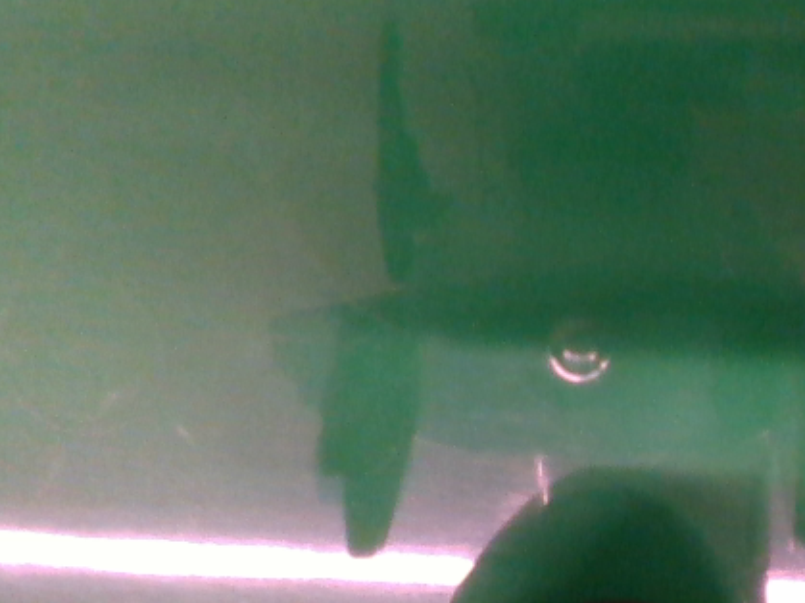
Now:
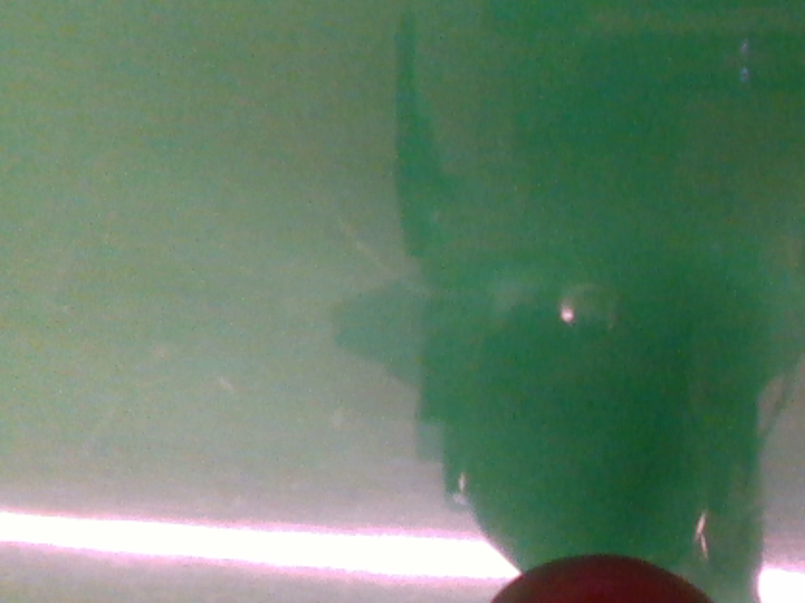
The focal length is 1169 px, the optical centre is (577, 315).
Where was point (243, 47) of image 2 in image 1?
[206, 59]
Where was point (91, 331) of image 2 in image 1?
[37, 374]
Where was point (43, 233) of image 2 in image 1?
out of view
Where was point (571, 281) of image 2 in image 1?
[571, 311]
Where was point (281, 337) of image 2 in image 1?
[252, 374]
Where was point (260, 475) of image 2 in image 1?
[230, 526]
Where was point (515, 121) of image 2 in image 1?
[507, 137]
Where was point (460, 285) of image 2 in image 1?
[448, 313]
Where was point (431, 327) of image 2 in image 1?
[417, 359]
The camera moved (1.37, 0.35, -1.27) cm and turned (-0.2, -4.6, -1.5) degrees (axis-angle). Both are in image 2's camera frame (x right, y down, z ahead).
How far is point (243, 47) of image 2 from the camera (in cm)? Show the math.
Same point in image 1: (206, 59)
Lens distortion: small
With the camera's turn undone = (206, 59) rotated by (0.2, 4.6, 1.5) degrees = (313, 52)
Disparity in x = 313 - 243 = 70 px
Pixels from centre = 313 - 577 = -264 px
Depth = (focal length * move right - pixels from centre * move ahead) / disparity = (1169 * 1.37 - (-264) * (-1.27)) / 70 = (1601.53 - 335.28) / 70 = 1266.25 / 70 = 18.1 cm
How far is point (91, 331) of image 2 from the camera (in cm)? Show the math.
Same point in image 1: (37, 374)
Lens distortion: small
With the camera's turn undone = (37, 374) rotated by (0.2, 4.6, 1.5) degrees = (146, 356)
Disparity in x = 146 - 91 = 55 px
Pixels from centre = 146 - 577 = -431 px
Depth = (focal length * move right - pixels from centre * move ahead) / disparity = (1169 * 1.37 - (-431) * (-1.27)) / 55 = (1601.53 - 547.37) / 55 = 1054.16 / 55 = 19.2 cm
